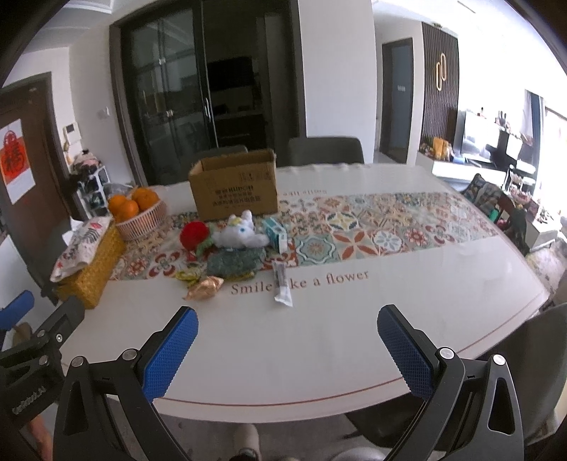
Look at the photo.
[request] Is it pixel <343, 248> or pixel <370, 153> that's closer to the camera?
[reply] pixel <343, 248>
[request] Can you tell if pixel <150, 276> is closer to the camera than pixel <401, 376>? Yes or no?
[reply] no
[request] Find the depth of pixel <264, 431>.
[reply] approx. 21.8 cm
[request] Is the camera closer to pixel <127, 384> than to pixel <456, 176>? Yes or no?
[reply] yes
